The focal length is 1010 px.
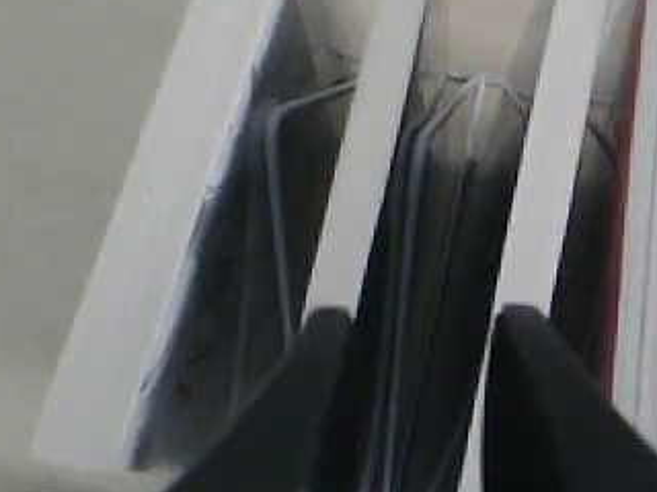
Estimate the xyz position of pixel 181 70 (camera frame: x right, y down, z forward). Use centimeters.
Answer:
(-3.2, -3.8, 22.0)

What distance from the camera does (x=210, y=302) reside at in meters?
0.237

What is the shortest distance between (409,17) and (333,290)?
0.207 ft

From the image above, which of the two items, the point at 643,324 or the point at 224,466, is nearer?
the point at 224,466

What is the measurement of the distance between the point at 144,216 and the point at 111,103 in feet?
0.834

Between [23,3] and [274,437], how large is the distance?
0.424 metres

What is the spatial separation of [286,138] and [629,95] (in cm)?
8.8

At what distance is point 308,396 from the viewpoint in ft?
0.315

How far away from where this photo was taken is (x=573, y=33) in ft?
0.696

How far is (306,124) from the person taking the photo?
0.272m

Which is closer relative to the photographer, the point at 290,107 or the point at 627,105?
the point at 627,105

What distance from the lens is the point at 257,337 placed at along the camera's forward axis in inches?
11.27

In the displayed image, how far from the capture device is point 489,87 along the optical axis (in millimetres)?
428

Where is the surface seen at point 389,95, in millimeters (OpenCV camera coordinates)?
(13, -32, 217)

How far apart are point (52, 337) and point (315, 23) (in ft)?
0.719

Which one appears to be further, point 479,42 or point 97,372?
point 479,42

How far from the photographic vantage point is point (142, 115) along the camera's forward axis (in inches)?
17.73

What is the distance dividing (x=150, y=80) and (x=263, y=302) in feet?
0.660

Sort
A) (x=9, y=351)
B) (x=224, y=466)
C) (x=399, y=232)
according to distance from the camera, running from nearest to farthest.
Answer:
1. (x=224, y=466)
2. (x=399, y=232)
3. (x=9, y=351)

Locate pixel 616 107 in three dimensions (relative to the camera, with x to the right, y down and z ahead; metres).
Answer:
(0.065, -0.031, 0.223)

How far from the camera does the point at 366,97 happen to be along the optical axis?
21.7 cm

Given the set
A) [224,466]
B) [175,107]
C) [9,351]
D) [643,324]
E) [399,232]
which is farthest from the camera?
[9,351]

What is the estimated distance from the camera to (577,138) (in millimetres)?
208
